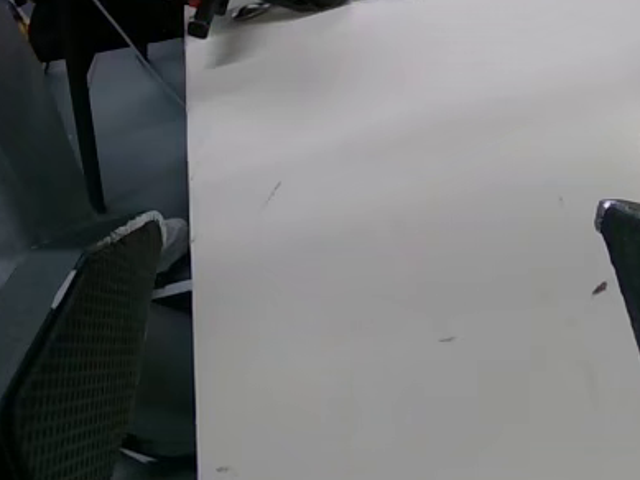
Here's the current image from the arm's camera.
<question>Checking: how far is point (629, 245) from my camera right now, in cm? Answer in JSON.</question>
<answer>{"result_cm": 9.7}</answer>
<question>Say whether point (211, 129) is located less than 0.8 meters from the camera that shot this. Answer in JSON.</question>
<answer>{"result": true}</answer>
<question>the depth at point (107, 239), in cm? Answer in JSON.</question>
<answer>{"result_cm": 8.4}</answer>
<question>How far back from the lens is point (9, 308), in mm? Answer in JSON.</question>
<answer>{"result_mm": 70}</answer>
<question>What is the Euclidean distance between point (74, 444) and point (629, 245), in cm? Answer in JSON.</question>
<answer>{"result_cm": 8.1}</answer>
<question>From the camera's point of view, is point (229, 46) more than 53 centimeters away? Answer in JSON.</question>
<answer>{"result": false}</answer>
